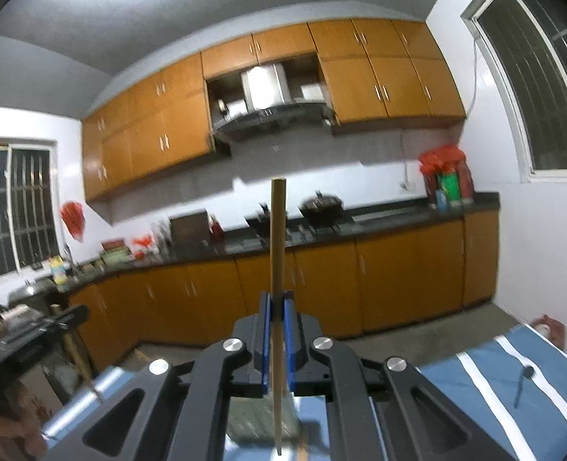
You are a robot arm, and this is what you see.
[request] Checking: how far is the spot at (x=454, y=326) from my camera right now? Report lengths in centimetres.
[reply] 126.5
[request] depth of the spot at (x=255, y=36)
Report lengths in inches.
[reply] 57.9
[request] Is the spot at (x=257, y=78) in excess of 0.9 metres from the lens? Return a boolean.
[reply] True
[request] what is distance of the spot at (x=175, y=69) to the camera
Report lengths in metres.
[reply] 1.587
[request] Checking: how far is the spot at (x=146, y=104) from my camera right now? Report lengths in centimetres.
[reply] 166.4
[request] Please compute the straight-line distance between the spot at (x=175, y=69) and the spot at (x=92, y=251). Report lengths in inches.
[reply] 78.6
